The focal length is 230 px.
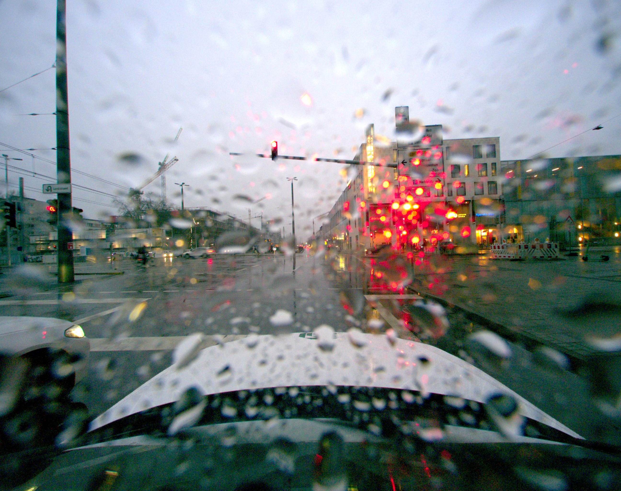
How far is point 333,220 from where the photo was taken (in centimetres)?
5674

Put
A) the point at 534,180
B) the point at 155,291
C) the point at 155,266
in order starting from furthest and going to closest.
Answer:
1. the point at 534,180
2. the point at 155,266
3. the point at 155,291

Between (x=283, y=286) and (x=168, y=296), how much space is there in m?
3.54

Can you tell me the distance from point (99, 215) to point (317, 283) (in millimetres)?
10567

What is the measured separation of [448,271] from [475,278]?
1983mm

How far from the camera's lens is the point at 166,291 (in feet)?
26.0

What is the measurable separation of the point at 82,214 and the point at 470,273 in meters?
17.4

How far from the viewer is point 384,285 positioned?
8.22m

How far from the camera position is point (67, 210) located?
33.6 feet

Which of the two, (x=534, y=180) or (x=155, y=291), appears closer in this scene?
(x=155, y=291)

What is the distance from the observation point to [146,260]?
60.5 ft

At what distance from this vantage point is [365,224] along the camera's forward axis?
149 feet

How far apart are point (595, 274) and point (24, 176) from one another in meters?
22.2

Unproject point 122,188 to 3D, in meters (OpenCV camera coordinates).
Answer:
(-9.31, -2.64, 11.23)

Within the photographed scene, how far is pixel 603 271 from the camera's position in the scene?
8574mm

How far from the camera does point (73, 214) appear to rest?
10254mm

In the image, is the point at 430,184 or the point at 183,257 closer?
the point at 430,184

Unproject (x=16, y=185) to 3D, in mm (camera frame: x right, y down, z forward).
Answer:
(-12048, -2324, 9393)

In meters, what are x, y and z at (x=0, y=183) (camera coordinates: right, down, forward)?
(-12.23, -2.32, 9.05)

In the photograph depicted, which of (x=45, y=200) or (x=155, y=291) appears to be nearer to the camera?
(x=155, y=291)

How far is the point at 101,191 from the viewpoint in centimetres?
1081

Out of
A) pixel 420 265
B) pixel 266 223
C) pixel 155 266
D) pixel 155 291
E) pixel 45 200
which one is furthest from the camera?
pixel 266 223

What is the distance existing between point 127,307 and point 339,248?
171 feet
